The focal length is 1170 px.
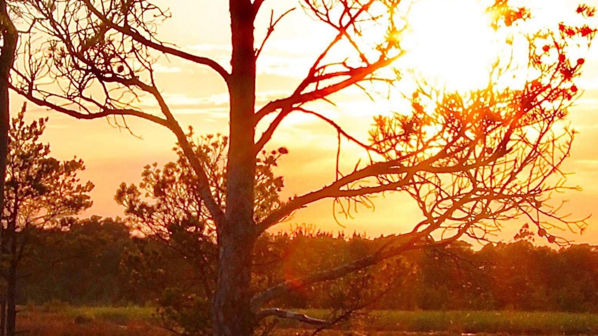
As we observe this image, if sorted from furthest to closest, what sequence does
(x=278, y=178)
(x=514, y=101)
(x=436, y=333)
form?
(x=436, y=333) > (x=278, y=178) > (x=514, y=101)

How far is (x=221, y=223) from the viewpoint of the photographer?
26.7 ft

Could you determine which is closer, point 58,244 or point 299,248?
point 299,248

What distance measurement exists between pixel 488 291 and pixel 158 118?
269 cm

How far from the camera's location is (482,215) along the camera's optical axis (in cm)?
734

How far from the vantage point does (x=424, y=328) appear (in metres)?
62.2

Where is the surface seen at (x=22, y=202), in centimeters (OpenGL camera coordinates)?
(-707, -89, -2957)

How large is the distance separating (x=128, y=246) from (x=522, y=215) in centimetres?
1264

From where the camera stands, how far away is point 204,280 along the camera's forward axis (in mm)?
15999

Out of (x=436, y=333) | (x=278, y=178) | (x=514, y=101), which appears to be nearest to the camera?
(x=514, y=101)

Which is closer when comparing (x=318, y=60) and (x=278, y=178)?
(x=318, y=60)

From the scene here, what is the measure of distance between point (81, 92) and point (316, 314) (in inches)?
780

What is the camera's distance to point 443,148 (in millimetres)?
7362

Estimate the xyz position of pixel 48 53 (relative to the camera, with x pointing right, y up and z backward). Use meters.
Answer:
(-1.81, 0.83, -8.39)

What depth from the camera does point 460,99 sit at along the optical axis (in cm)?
719

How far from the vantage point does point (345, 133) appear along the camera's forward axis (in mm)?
7893

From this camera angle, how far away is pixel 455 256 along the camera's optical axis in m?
8.11

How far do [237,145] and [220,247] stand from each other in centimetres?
72

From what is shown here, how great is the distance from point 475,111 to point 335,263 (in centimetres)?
1206

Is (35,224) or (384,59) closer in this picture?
(384,59)

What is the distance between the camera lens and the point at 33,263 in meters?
31.9

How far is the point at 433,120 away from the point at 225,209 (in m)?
2.16

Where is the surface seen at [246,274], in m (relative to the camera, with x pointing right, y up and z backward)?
(-0.36, -0.73, -7.91)
